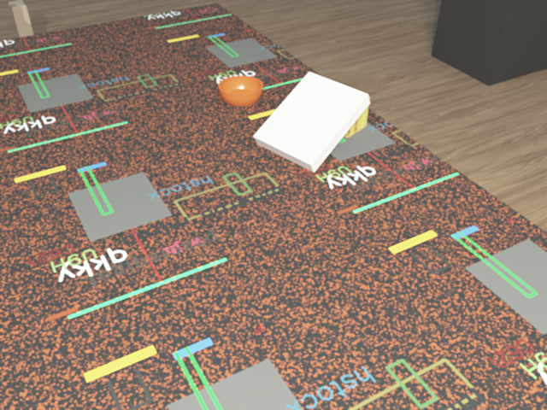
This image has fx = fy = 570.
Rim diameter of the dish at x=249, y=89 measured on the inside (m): 0.06
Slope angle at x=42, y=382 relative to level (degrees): 0
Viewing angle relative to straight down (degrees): 52
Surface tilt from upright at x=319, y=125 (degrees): 64
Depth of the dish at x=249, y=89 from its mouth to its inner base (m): 0.02
